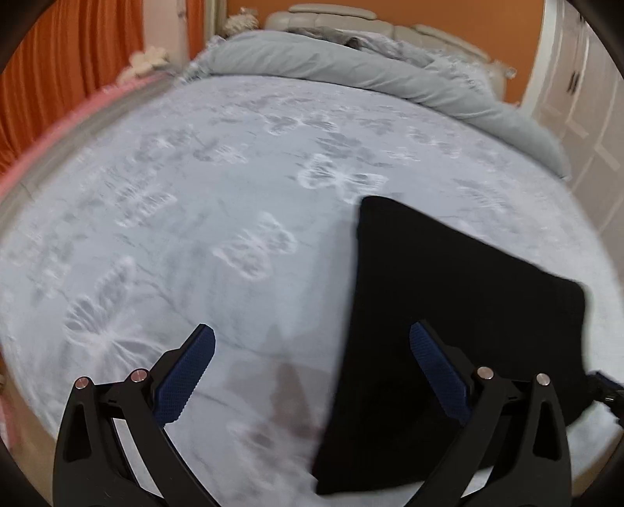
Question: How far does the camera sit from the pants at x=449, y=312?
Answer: Approximately 18.1 cm.

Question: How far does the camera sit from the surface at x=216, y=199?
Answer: Approximately 26.2 cm.

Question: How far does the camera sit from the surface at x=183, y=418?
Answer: Approximately 12.3 cm.

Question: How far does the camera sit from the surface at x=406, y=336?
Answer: Approximately 16.8 cm.

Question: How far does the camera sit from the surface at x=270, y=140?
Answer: Approximately 36.1 cm.

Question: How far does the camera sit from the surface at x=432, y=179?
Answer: Approximately 33.5 cm.

